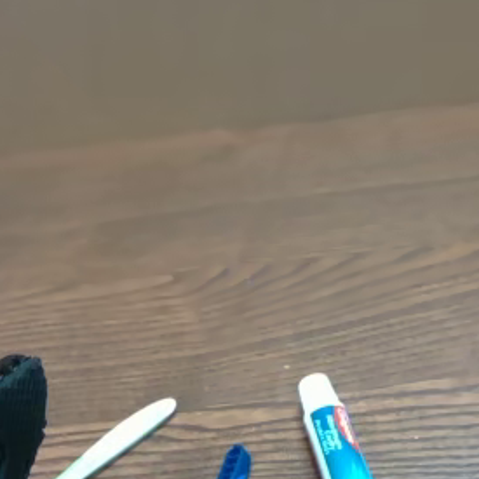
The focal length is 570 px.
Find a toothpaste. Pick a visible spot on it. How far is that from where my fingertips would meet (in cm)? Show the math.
Where the fingertips would meet: pixel (306, 390), depth ≈ 9.5 cm
Toothpaste: pixel (342, 467), depth ≈ 23.9 cm
Forward = object depth − fingertip depth = 23.9 − 9.5 = 14.4 cm
Right of the fingertips ≈ 1.4 cm
Down from the fingertips ≈ 8.4 cm
Distance = √(forward² + right² + down²) = √(14.4² + 1.4² + 8.4²) = 16.7 cm
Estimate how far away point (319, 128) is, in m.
0.594
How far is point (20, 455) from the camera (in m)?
0.089
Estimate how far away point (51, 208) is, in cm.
50.3
